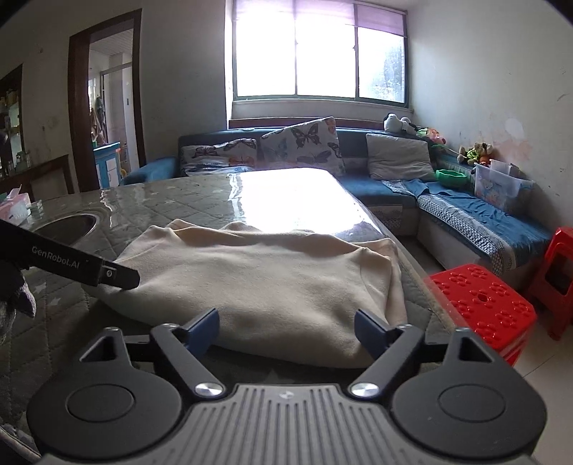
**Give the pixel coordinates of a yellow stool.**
I don't see any yellow stool in this image.

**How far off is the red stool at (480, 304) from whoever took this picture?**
The red stool at (480, 304) has a depth from the camera of 47 cm.

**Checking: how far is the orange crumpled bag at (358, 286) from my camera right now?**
I can't answer that: there isn't an orange crumpled bag in the photo.

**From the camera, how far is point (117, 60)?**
The depth of point (117, 60) is 285 cm.

